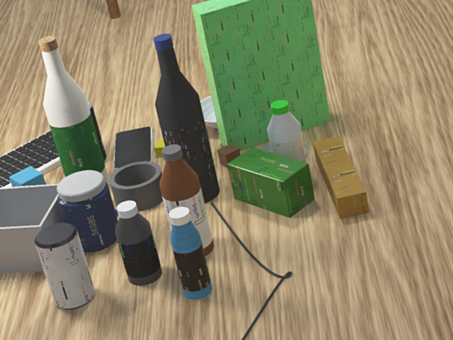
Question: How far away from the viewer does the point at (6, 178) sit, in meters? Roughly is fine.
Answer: 2.0 meters

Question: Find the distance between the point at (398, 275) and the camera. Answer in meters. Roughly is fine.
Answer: 1.6 meters

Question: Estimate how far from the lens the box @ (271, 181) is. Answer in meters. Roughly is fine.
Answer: 1.7 meters

